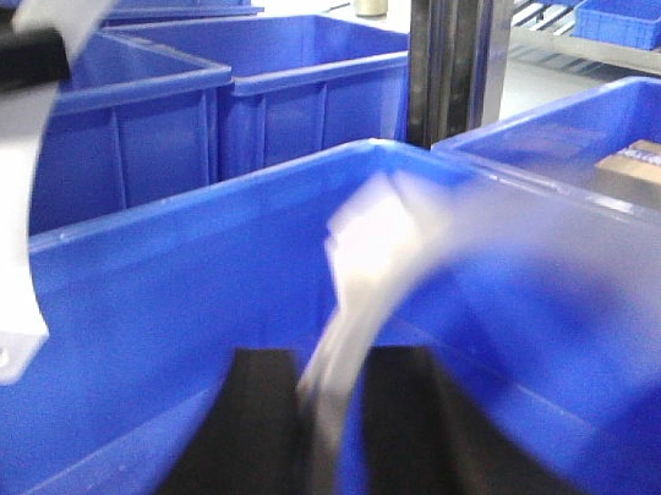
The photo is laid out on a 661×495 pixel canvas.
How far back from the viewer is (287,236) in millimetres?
439

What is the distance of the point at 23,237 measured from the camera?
23.6 centimetres

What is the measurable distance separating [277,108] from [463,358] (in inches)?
13.43

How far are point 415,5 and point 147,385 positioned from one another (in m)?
0.492

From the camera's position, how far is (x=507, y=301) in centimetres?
45.0

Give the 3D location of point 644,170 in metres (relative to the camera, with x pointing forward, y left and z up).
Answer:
(0.708, -0.364, 0.090)

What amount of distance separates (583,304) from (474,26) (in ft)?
1.256

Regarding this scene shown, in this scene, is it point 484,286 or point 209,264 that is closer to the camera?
point 209,264

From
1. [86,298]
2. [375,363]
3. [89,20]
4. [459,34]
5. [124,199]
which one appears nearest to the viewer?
[375,363]

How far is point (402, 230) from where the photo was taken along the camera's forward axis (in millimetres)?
142

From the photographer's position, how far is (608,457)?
1.362 feet

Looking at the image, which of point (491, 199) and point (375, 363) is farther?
point (491, 199)

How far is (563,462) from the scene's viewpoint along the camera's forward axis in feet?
1.363

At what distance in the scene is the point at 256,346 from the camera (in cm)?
48.2

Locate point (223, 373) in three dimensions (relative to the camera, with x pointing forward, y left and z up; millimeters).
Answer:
(451, 79, -93)

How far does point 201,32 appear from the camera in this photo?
2.879 ft

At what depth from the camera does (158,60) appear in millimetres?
662

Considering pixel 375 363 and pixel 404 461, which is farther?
pixel 375 363

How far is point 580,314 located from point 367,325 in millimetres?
343

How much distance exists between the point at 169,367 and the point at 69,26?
254 millimetres

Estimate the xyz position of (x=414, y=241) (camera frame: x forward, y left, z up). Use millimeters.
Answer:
(144, -20, 2)

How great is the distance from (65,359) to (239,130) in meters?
0.357

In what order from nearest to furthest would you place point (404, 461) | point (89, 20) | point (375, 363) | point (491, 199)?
point (404, 461)
point (375, 363)
point (89, 20)
point (491, 199)
